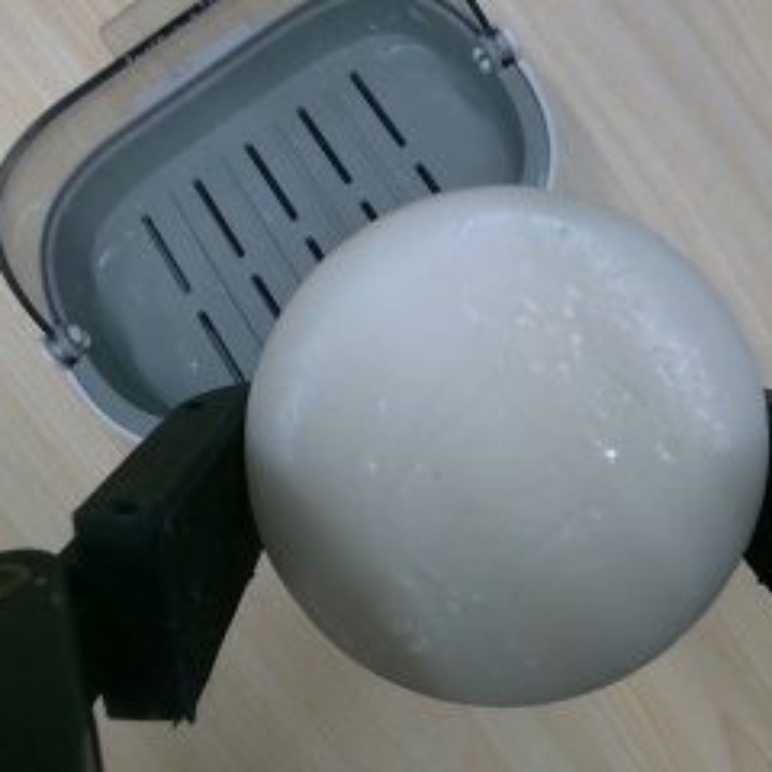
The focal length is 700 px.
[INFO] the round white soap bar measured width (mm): 57
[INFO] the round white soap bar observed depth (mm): 72
